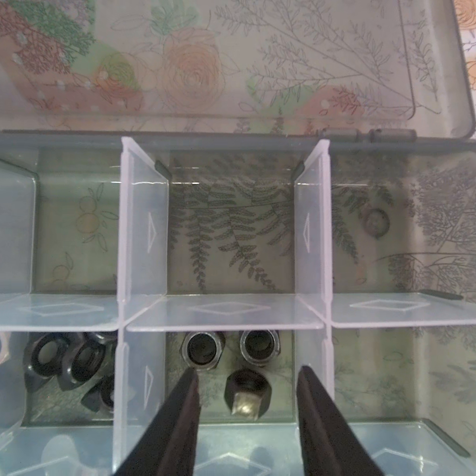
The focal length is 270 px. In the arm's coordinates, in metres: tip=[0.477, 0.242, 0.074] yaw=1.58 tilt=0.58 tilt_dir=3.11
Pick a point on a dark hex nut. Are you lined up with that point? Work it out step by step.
Dark hex nut: at (248, 389)
Spot straight below the gripper: (243, 344)
Gap right in the picture ≈ 0.003 m
Gap up in the picture ≈ -0.019 m
Picture right, in the arm's axes = (cos(yaw), sin(yaw)) = (cos(1.58), sin(1.58)) = (-0.009, 1.000)
Picture up, in the arm's axes = (-sin(yaw), cos(yaw)) = (-1.000, -0.009)
Move = gap right · picture right + gap up · picture up = 0.003 · (-0.009, 1.000) + (-0.019) · (-1.000, -0.009) = (0.019, 0.003) m
New position = tip + move = (0.477, 0.242) + (0.019, 0.003) = (0.496, 0.245) m
Distance to move = √(0.019² + 0.003²) = 0.019 m
Lined up (within 0.02 m)? 0.019 < 0.02, so yes
